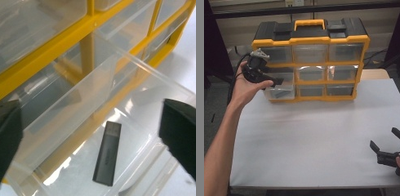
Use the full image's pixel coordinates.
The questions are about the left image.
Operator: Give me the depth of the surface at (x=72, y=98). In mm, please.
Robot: Around 133 mm.
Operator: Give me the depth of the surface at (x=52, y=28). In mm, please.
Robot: Around 117 mm.
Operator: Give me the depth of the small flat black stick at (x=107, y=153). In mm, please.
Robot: Around 166 mm.
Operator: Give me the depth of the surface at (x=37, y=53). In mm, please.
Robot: Around 115 mm.
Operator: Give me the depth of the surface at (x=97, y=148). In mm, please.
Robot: Around 295 mm.
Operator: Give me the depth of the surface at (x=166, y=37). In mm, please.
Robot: Around 302 mm.
